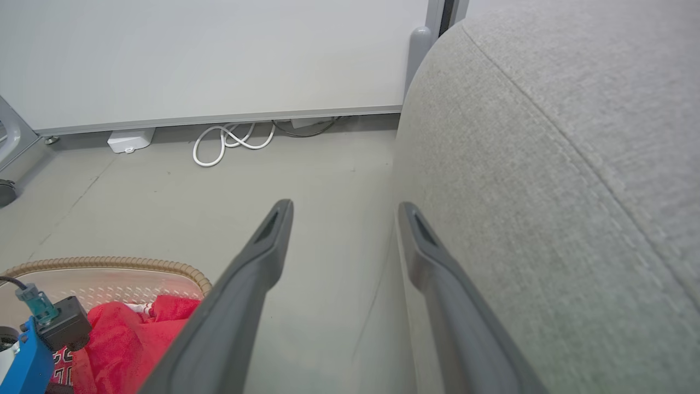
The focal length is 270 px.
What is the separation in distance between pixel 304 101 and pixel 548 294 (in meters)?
0.60

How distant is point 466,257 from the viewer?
143mm

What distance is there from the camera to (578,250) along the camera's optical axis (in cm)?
9.1

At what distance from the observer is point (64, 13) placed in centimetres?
45.7

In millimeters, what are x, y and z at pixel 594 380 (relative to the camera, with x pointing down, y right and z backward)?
(56, 74, -75)

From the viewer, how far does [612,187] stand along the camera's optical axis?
0.300 feet

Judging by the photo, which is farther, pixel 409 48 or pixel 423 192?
pixel 409 48

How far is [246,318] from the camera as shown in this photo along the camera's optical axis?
0.07m

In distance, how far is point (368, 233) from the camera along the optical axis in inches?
19.34

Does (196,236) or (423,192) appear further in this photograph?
(196,236)

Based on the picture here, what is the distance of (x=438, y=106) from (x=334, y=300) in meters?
0.32

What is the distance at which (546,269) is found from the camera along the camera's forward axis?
98mm

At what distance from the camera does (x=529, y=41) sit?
166mm

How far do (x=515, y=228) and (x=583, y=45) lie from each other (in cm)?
11.8

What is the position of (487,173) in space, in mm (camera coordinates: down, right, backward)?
(-11, 73, -140)

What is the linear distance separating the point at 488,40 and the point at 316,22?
404mm

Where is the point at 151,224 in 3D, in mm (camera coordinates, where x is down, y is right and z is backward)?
(59, -387, -524)

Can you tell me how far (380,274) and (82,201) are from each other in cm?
66.3

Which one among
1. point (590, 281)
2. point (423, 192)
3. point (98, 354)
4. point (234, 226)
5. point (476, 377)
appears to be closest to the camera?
point (476, 377)

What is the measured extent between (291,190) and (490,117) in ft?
1.53

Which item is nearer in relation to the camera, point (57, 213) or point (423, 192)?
point (423, 192)

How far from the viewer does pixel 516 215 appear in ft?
0.38

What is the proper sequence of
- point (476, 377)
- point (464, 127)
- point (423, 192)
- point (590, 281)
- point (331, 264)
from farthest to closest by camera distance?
point (331, 264), point (423, 192), point (464, 127), point (590, 281), point (476, 377)
